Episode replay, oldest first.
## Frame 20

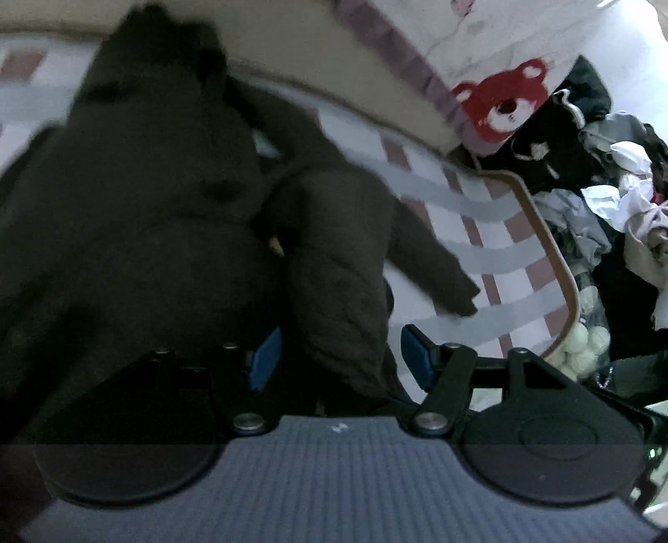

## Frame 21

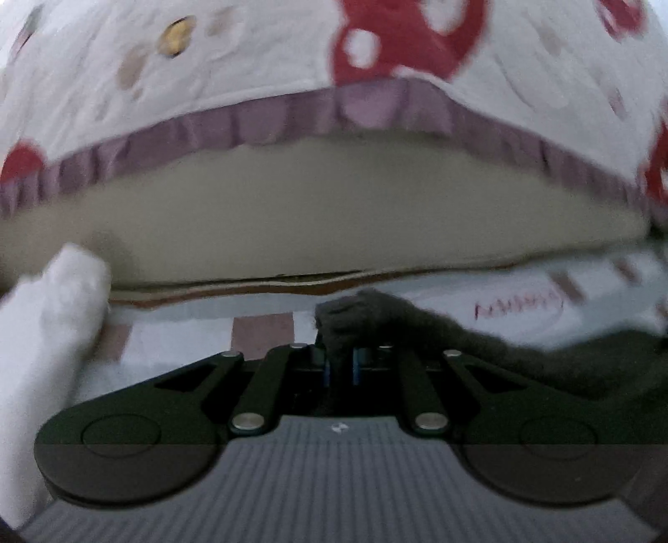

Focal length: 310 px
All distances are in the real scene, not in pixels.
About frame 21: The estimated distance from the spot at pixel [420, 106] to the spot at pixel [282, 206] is 18.2 centimetres.
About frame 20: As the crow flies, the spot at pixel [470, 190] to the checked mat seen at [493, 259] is 20.3 centimetres.
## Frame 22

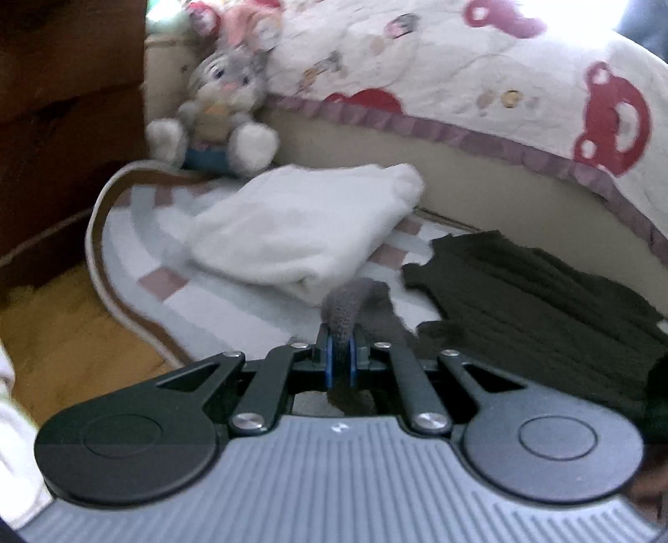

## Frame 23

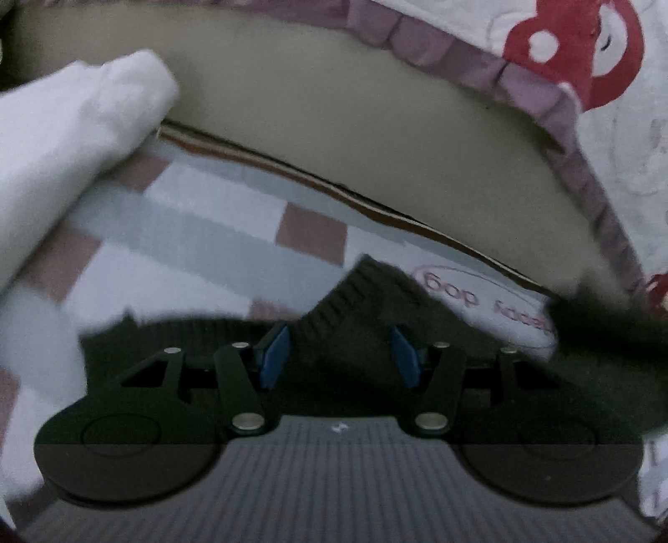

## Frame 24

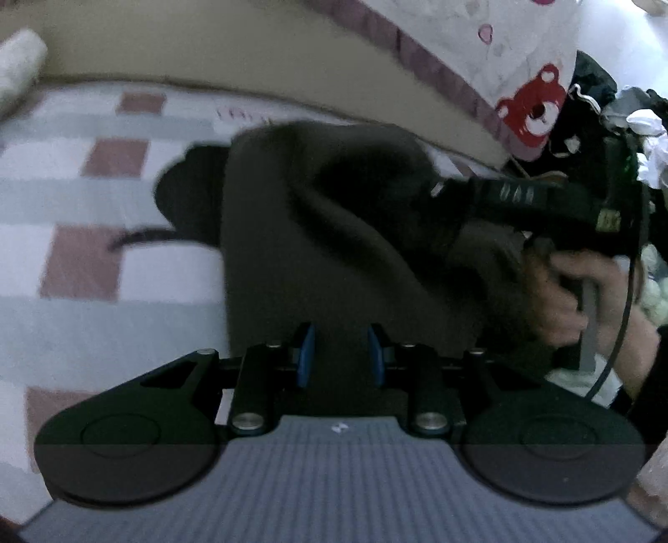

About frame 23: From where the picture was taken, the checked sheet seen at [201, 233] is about 25.8 centimetres away.
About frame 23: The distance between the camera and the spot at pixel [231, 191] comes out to 30.8 centimetres.
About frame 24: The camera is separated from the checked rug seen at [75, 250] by 16.1 centimetres.
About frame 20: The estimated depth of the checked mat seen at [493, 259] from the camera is 69.6 centimetres.
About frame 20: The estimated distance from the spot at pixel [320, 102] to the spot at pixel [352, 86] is 5.7 centimetres.
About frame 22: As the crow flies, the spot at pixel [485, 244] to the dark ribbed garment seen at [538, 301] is 14.5 centimetres.
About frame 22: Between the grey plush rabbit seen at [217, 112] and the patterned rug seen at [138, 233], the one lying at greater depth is the grey plush rabbit.
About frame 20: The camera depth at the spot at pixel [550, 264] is 62.6 centimetres.
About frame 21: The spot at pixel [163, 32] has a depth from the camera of 21.8 centimetres.
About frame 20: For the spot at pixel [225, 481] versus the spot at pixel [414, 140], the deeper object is the spot at pixel [414, 140].
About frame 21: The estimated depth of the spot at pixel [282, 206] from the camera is 33.9 centimetres.
